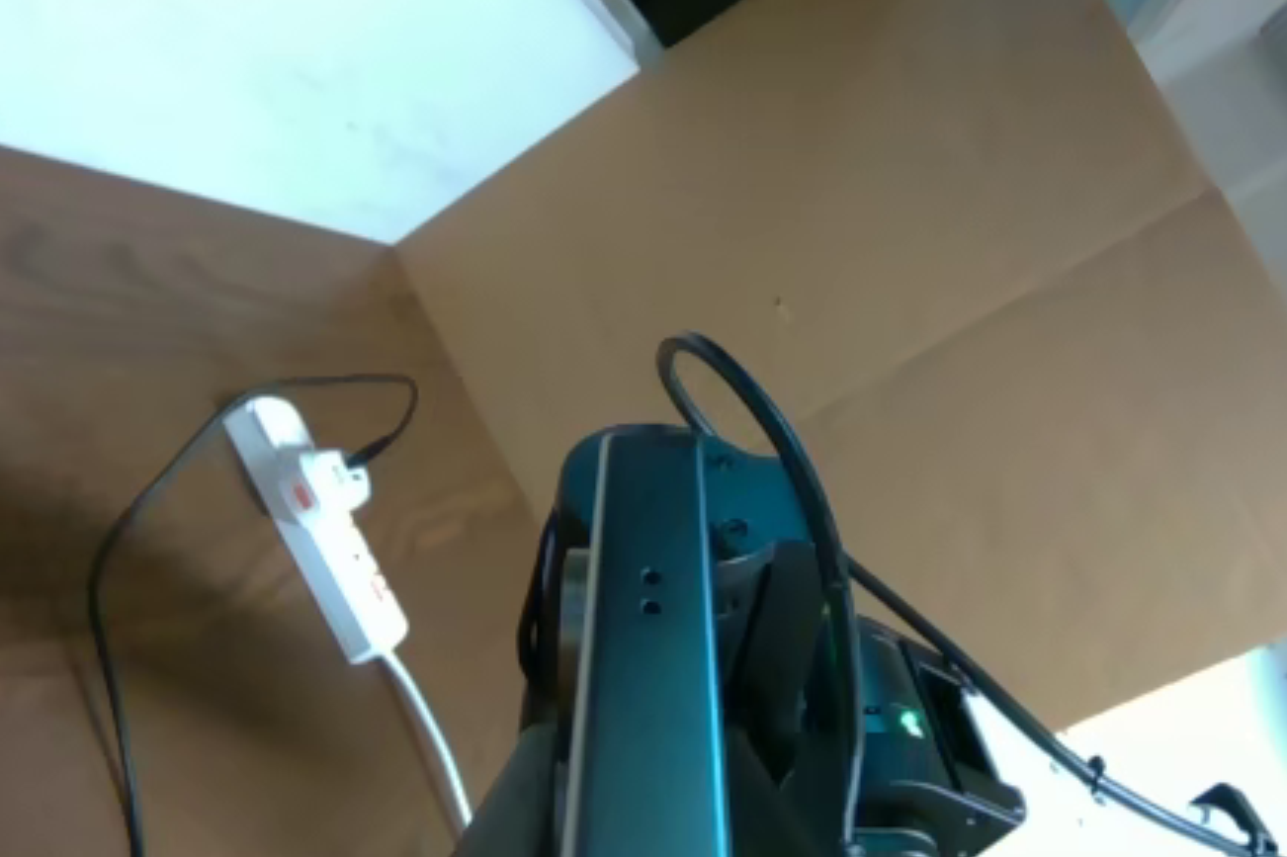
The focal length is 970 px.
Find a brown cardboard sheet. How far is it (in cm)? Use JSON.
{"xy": [885, 188], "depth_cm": 94.6}
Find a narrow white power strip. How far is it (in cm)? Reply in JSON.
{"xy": [312, 490], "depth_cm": 66.2}
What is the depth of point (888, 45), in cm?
93.3
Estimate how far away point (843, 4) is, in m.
0.941
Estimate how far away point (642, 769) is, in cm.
7.4
